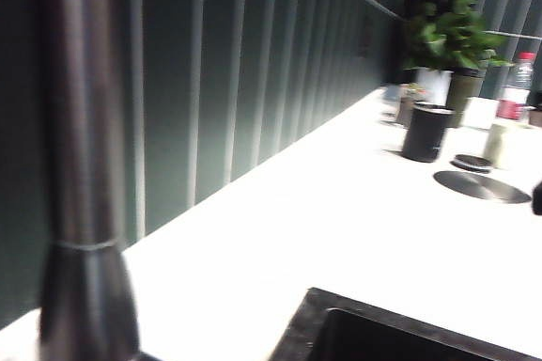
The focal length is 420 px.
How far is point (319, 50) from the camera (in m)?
0.675
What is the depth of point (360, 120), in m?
1.148
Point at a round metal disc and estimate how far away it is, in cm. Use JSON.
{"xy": [480, 184], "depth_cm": 79.6}
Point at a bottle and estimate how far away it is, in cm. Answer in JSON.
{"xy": [516, 87], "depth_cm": 113.4}
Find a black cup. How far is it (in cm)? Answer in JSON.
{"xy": [427, 133], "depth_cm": 85.6}
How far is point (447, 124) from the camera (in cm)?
85.6
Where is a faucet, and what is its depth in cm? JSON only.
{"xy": [87, 280], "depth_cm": 15.5}
